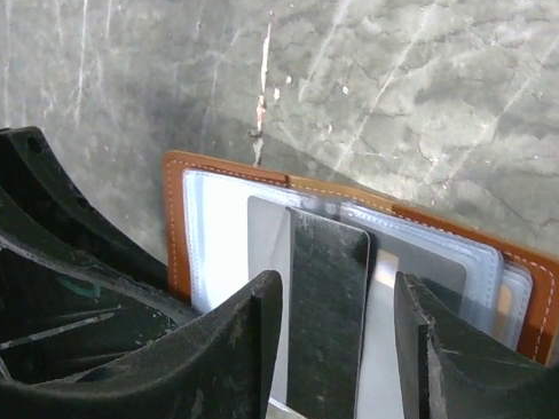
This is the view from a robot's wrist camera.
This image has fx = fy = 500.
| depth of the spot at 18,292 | 21 cm |
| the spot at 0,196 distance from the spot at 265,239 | 10 cm |
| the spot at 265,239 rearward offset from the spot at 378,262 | 3 cm |
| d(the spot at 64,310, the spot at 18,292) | 2 cm |
